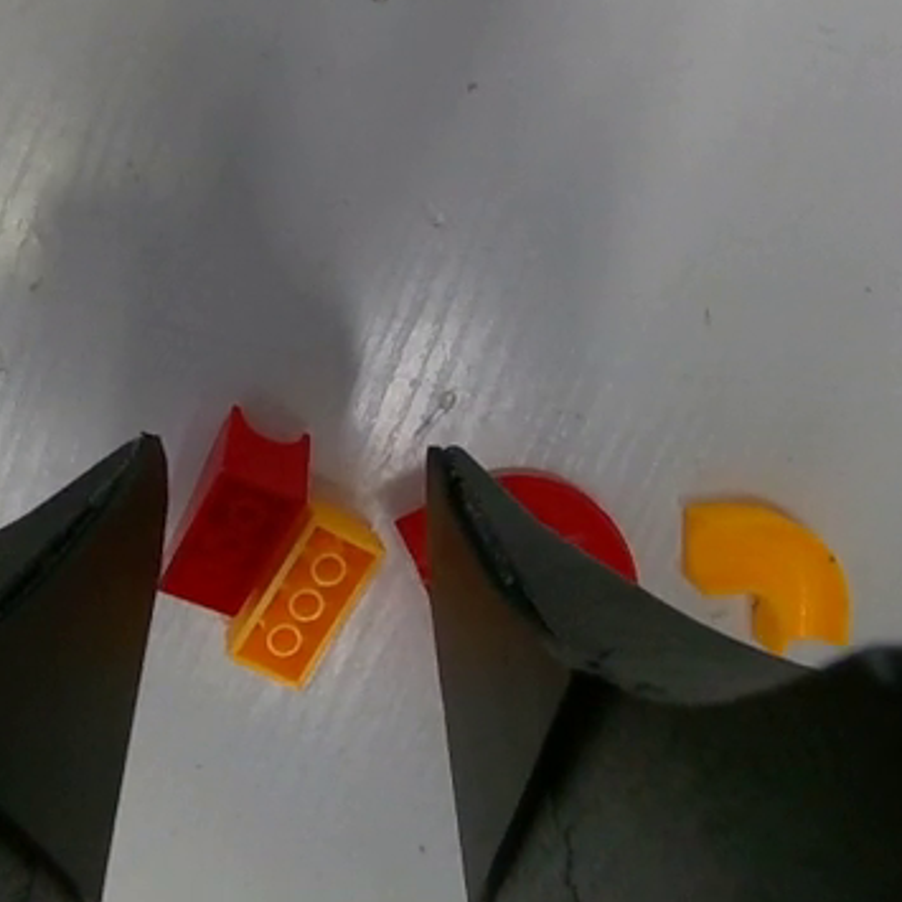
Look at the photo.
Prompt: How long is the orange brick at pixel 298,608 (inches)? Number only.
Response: 1.3

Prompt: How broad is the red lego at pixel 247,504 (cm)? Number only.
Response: 1.7

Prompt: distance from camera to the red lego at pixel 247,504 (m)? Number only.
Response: 0.175

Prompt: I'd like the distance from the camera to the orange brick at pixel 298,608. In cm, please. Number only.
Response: 18.5

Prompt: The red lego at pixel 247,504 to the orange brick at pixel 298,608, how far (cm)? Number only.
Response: 2.5

